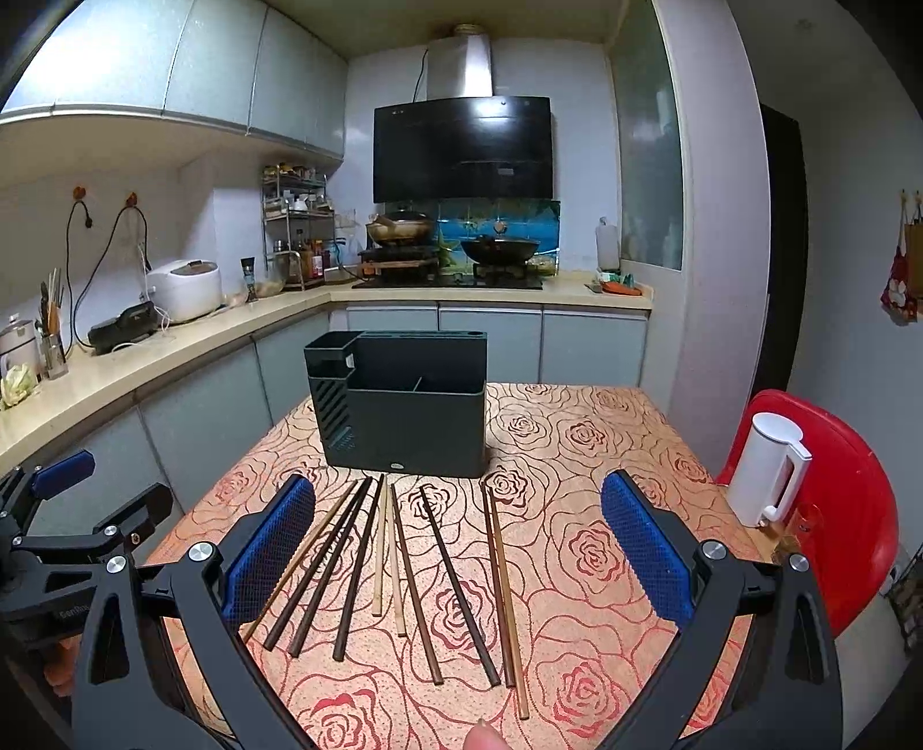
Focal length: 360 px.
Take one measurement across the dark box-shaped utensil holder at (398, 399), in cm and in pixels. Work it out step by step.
Physical size: about 17.1 cm
Edge pixels: (395, 332), (395, 471)
Size in pixels = 471 - 332 = 139 px
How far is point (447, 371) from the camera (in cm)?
41.7
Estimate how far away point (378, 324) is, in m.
1.298
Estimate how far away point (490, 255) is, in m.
1.312
